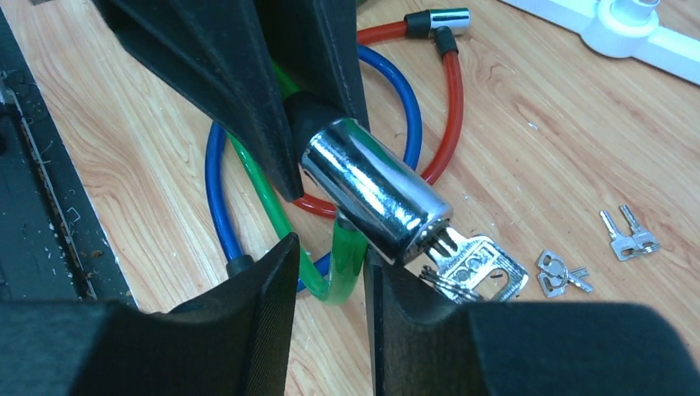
- Is the key seen at <623, 243> inside 100 millimetres of the manipulator's finger tips?
- Nope
- Measure the gap from the fingertips to the chrome cylinder seen at <387, 201>. (in mm)
- 66 millimetres
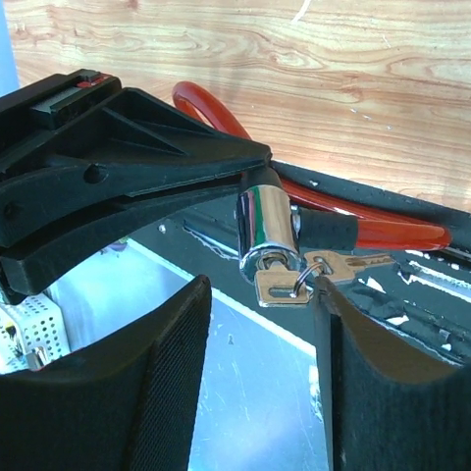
- Is the key seen at <342, 265> inside 20 millimetres of the manipulator's finger tips?
- Nope
